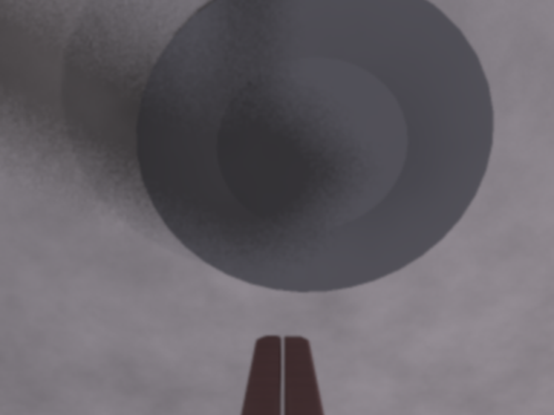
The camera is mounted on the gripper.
Question: What move in the plane perpendicular to the gripper's axis makes the tool tip face the plate at [314, 130] head-on? (Unit: inches) Format: JSON Positive means left and up.
Answer: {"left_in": -0.6, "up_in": 0.5}

Question: Looking down the gripper's axis, how far ahead of the tips is the plate at [314, 130]? (Unit: inches) Format: JSON
Answer: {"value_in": 4.8}

